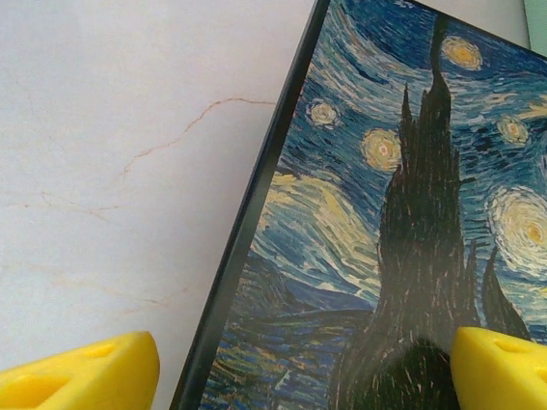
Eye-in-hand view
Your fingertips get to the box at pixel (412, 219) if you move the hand 0.032 meters right, 0.022 meters up and 0.029 meters forward.
